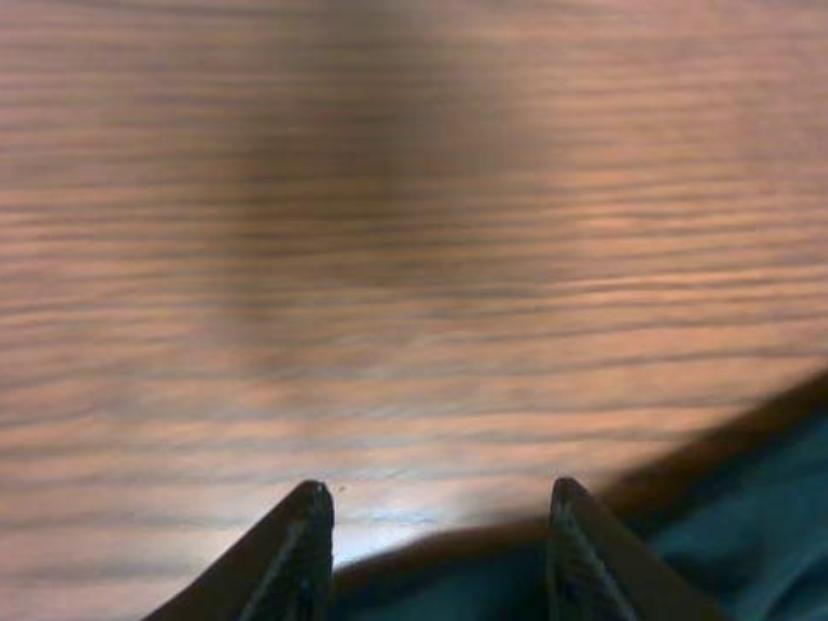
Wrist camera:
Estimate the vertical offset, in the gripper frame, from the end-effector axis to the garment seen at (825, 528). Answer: down 0.092 metres
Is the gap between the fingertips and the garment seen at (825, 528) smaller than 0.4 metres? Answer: yes
